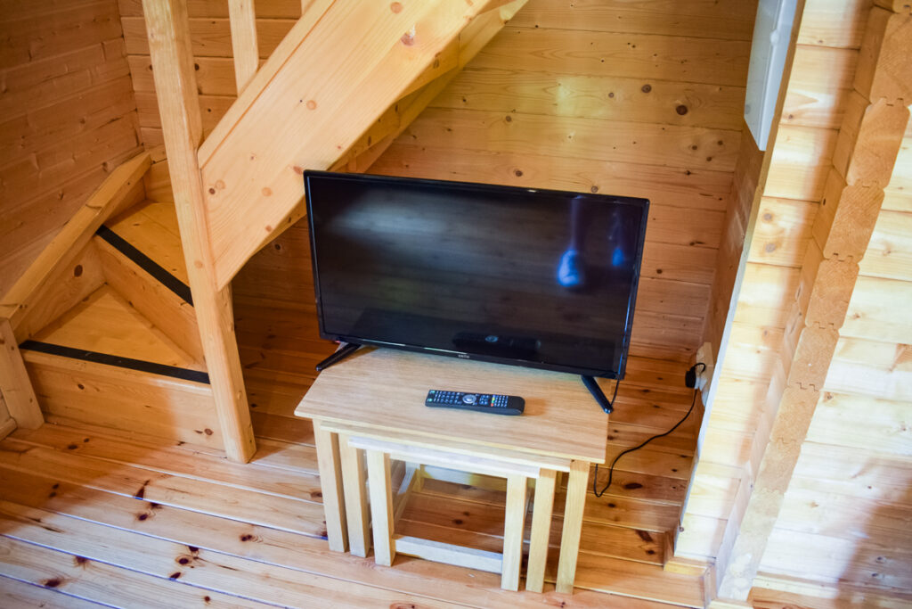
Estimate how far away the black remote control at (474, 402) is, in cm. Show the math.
Edges: (425, 397), (524, 406)
Real size across the view ≈ 25.7 cm
Apparent size = √((524 − 425)² + (406 − 397)²) = 99 px
Focal length ≈ 670 px
Depth = focal length × real size / apparent size = 670 × 25.7 / 99 = 173.9 cm
